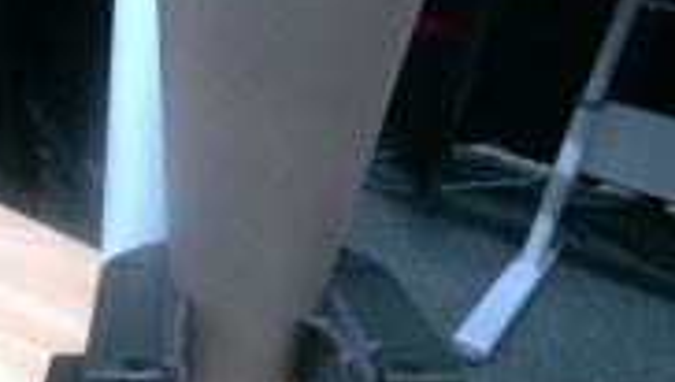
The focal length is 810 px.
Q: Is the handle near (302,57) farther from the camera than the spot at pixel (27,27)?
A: No.
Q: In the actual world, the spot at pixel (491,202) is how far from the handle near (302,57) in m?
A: 2.019
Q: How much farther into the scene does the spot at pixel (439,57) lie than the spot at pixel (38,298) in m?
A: 1.332
